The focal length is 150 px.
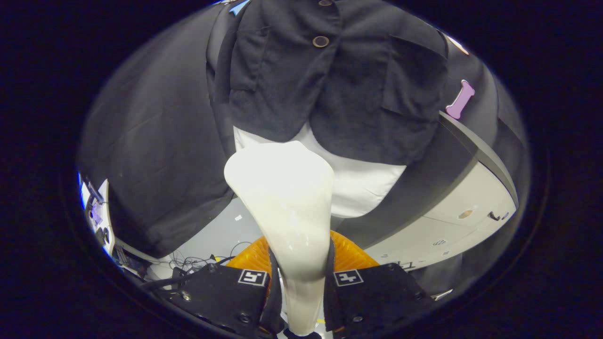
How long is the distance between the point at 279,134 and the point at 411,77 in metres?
0.218

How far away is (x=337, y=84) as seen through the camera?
15.9 centimetres

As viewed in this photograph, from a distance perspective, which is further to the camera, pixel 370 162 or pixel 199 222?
pixel 199 222

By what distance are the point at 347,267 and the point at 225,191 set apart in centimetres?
117.0

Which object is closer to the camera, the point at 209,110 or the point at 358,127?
the point at 358,127

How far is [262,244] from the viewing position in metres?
0.106

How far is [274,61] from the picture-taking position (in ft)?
0.486

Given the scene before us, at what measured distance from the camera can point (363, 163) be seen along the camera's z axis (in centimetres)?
20.9

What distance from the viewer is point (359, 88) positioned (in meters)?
0.156

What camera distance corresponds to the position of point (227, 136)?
2.749 feet

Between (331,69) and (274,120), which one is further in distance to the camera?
(274,120)

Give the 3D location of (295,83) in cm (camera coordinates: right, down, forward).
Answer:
(-1.4, -13.1, 16.5)

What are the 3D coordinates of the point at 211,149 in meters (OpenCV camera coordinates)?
(-0.586, -0.154, 0.806)

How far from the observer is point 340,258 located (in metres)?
0.087

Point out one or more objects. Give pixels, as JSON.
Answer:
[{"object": "steamer", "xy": [283, 197]}]

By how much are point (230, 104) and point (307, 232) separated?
255 mm

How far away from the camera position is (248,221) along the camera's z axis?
1039 mm

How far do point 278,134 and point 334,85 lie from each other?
11.5 cm
